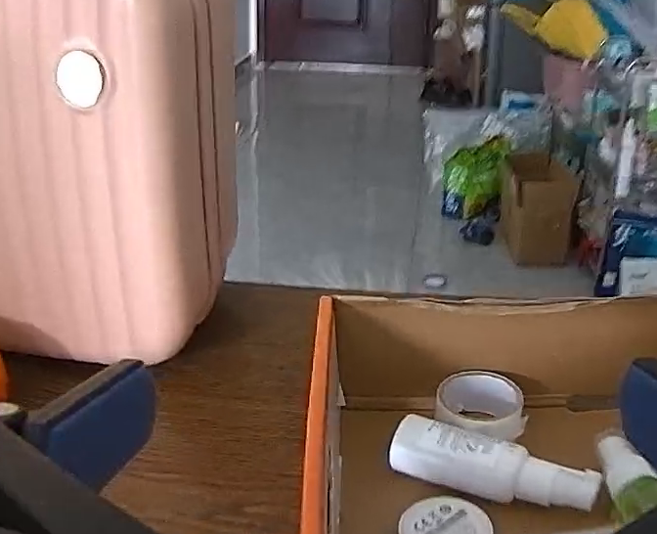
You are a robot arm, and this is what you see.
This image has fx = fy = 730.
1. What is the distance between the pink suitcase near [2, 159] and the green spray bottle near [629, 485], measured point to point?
34.3 centimeters
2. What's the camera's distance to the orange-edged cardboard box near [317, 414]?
27.8 centimeters
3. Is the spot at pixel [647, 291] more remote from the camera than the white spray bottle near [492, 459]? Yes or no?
yes
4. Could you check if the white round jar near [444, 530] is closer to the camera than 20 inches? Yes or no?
yes
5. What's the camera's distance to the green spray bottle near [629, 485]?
30.0 centimeters
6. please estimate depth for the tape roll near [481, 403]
37.0 centimeters
